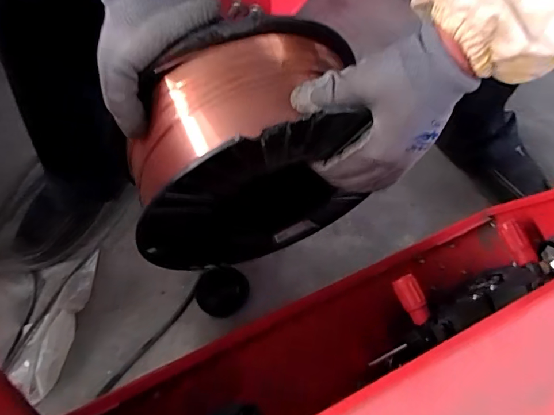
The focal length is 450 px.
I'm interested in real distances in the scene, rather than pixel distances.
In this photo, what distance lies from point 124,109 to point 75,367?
14.47 inches

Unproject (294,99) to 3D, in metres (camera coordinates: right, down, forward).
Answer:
(0.013, -0.078, 0.323)

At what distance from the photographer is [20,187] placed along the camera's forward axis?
722 millimetres

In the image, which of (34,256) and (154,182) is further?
(34,256)

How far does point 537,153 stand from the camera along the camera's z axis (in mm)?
779

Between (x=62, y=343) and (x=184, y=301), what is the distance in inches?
6.02

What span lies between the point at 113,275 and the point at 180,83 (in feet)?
1.209

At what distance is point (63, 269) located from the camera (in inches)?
25.04

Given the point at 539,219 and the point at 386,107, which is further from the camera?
the point at 539,219

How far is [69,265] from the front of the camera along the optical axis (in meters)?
0.639

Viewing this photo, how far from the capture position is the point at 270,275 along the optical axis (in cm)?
62.4

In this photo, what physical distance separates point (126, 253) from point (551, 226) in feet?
1.783

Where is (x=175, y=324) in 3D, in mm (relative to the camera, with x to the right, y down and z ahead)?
(-132, 153, 590)

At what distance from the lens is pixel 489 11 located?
0.906 ft

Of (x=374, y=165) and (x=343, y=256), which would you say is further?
(x=343, y=256)

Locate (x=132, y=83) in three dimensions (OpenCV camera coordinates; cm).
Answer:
(-11.2, -9.7, 35.1)

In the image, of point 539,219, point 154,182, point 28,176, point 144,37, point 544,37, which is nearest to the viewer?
point 544,37

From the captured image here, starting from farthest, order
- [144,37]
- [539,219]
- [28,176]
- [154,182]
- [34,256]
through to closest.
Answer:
1. [28,176]
2. [34,256]
3. [539,219]
4. [154,182]
5. [144,37]

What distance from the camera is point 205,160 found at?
31.4cm

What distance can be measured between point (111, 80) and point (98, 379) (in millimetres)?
385

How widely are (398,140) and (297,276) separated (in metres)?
0.330

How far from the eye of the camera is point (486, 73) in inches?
12.92

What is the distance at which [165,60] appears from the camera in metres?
0.352
